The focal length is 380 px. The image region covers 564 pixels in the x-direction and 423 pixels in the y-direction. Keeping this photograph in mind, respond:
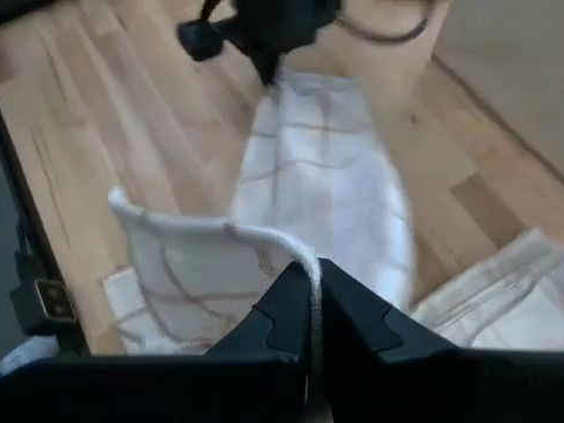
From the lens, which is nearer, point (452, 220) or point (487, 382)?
point (487, 382)

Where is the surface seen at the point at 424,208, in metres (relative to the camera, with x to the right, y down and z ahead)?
(0.154, -0.003, 0.411)

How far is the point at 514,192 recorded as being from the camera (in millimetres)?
414

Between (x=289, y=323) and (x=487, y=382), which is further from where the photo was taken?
(x=289, y=323)

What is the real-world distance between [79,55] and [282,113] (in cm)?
29.6

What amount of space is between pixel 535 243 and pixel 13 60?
0.667 metres

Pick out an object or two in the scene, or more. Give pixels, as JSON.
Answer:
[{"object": "towel", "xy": [295, 254]}]

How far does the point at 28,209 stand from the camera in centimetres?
42.4

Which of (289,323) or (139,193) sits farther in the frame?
(139,193)

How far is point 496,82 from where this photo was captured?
41.6 cm

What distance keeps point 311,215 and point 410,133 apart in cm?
16.3

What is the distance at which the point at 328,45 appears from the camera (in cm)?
49.5

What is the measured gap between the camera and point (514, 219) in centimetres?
40.4

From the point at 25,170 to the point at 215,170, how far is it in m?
0.228

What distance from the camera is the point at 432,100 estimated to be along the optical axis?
45.9 cm

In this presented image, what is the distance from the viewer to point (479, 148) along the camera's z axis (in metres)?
0.435

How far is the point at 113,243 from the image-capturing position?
0.407 m

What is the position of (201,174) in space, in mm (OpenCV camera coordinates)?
(-92, -42, 433)
